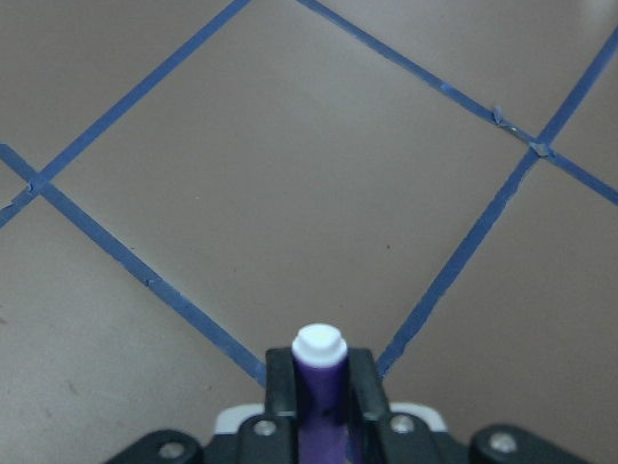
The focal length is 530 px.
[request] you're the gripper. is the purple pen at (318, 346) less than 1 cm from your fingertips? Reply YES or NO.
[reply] NO
